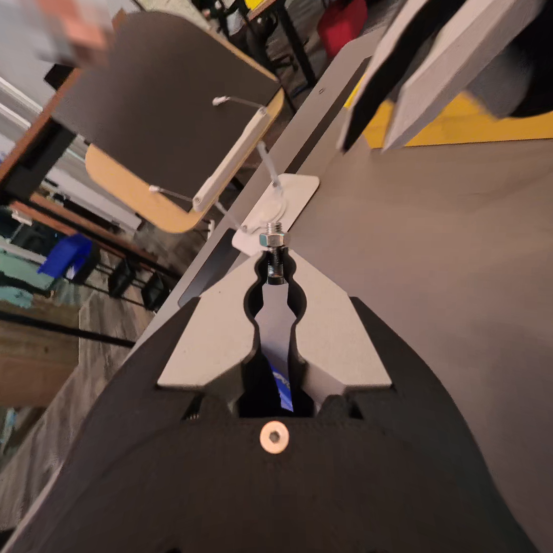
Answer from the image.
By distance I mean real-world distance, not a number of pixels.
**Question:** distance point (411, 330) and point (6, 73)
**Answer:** roughly 4.713 m

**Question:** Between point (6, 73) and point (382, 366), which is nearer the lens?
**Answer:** point (382, 366)

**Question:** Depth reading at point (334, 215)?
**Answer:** roughly 0.440 m

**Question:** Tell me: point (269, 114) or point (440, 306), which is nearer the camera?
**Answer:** point (440, 306)

